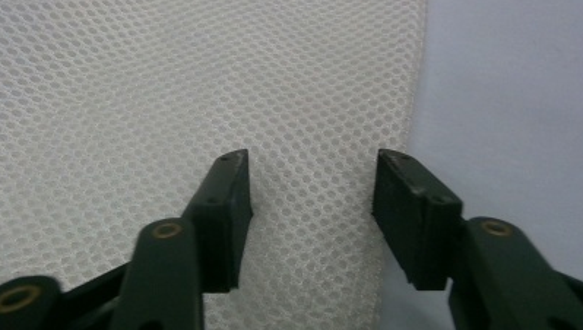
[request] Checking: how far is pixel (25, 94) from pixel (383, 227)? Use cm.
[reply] 15.6 centimetres.
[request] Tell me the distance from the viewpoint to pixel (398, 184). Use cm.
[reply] 8.3 centimetres.
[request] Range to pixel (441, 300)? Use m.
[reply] 0.097 metres.
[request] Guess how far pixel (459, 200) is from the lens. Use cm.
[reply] 7.0 centimetres.
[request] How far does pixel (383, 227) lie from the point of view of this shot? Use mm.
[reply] 94 millimetres.
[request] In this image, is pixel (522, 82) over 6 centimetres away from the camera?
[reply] Yep.
